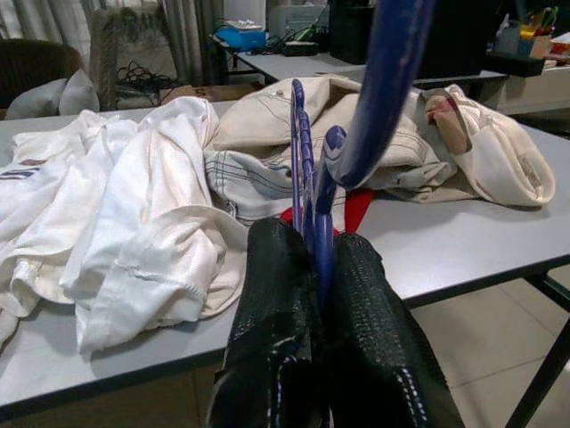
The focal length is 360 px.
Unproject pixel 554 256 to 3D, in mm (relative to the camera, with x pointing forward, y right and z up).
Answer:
(362, 275, -45)

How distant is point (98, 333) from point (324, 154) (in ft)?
0.762

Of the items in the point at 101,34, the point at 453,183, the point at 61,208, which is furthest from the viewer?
the point at 101,34

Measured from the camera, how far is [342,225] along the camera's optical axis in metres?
0.363

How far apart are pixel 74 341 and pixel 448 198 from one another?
0.425 m

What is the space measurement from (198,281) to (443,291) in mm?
219

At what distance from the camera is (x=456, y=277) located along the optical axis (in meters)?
0.337

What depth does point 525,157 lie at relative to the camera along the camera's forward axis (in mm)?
460

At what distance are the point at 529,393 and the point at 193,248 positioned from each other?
0.826 metres

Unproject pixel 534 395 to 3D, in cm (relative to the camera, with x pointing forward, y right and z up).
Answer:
(73.6, 51.6, -37.6)

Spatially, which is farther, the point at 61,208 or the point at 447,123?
the point at 447,123

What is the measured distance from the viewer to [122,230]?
257mm

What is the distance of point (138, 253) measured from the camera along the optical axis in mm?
249

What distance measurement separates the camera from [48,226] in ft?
0.988

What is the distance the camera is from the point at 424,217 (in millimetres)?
425

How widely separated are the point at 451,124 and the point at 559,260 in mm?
180

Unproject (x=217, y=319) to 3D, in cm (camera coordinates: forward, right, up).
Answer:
(29.0, -5.3, -8.7)

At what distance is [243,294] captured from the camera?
0.231 feet

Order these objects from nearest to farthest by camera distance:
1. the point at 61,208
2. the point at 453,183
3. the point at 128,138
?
1. the point at 61,208
2. the point at 128,138
3. the point at 453,183

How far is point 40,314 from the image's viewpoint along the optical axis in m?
0.298

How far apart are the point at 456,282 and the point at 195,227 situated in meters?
0.240

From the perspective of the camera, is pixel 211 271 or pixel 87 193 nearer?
pixel 211 271

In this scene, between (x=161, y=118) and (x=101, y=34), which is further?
(x=101, y=34)
